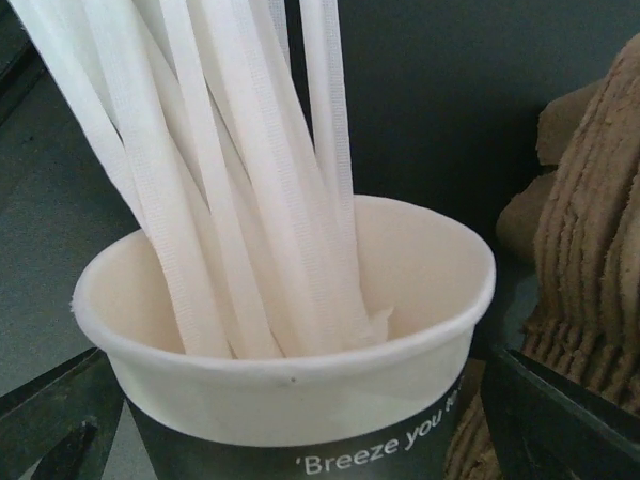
How far do I need to slide sideways to line up with the lidless white cup?
From here, 0.010 m right.

